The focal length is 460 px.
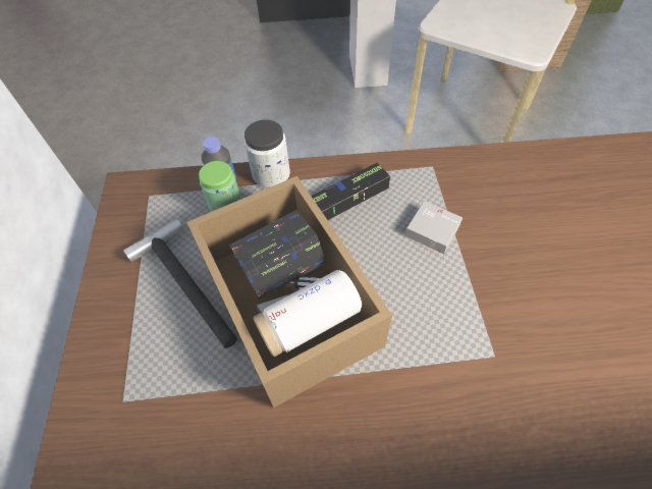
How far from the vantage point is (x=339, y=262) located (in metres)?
0.733

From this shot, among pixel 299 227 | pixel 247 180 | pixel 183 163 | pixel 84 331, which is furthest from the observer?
pixel 183 163

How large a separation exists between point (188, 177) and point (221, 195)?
0.171m

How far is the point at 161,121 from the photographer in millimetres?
2004

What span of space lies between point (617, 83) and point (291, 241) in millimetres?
2056

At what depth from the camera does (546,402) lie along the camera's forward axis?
695mm

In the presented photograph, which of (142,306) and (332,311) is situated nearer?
(332,311)

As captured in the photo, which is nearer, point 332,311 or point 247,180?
point 332,311

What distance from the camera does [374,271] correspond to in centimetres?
82.5

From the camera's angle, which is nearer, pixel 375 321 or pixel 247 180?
pixel 375 321

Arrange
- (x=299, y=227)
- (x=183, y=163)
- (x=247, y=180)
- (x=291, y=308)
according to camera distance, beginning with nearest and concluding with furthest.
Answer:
(x=291, y=308)
(x=299, y=227)
(x=247, y=180)
(x=183, y=163)

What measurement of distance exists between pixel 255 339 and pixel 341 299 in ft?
0.665

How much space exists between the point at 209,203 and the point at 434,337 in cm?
46.9

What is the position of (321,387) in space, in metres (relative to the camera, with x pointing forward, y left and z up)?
(0.716, 0.007, -0.222)

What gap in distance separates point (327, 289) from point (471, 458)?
1.042ft

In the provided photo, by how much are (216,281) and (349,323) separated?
232 mm

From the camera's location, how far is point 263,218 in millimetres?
817

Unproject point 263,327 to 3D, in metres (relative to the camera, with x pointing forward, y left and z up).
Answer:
(0.618, 0.084, -0.111)

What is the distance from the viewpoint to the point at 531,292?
796 mm

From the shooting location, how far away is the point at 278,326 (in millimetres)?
616

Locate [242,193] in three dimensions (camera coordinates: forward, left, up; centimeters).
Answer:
(93.3, 16.8, 10.4)

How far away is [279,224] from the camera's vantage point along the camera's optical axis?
74.3cm

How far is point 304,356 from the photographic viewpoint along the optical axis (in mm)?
618
